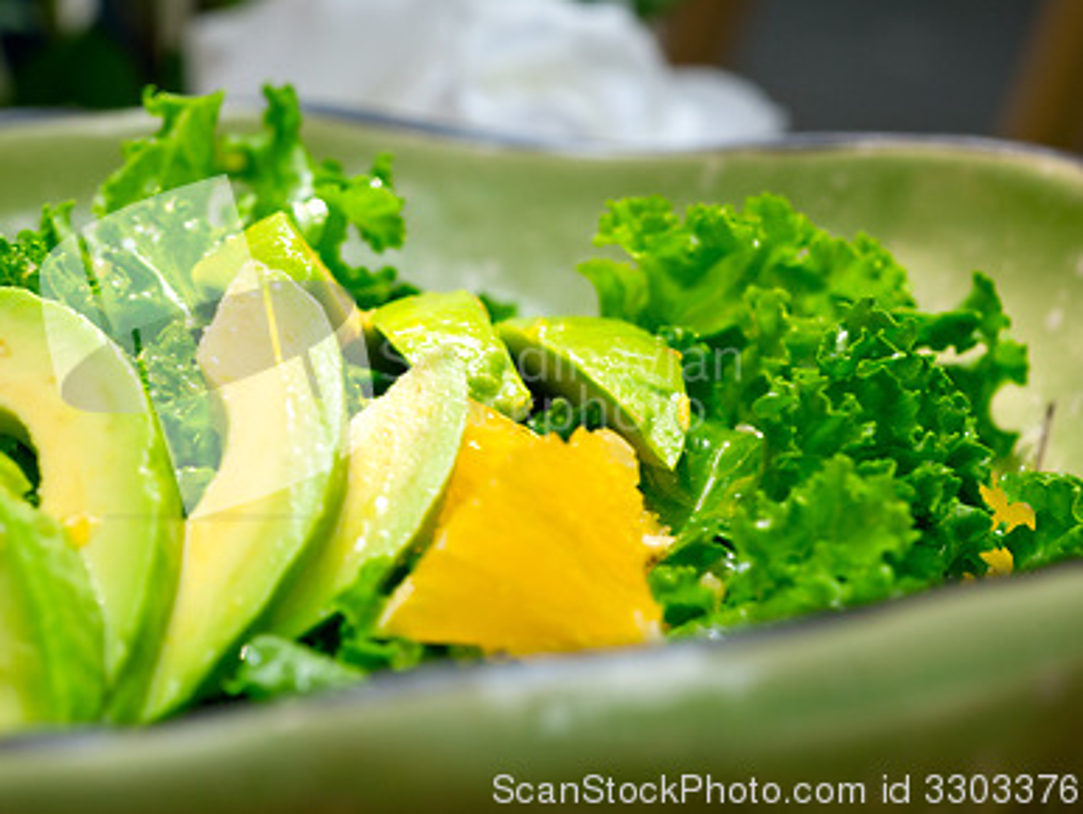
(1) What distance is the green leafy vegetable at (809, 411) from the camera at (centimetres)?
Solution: 43.3
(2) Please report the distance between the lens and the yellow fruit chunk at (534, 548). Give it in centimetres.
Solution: 38.0
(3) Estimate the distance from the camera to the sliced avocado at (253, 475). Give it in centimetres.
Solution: 38.9
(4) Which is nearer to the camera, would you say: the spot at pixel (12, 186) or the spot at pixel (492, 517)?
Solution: spot at pixel (492, 517)
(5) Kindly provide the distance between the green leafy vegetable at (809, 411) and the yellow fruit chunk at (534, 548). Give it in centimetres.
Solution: 8.4
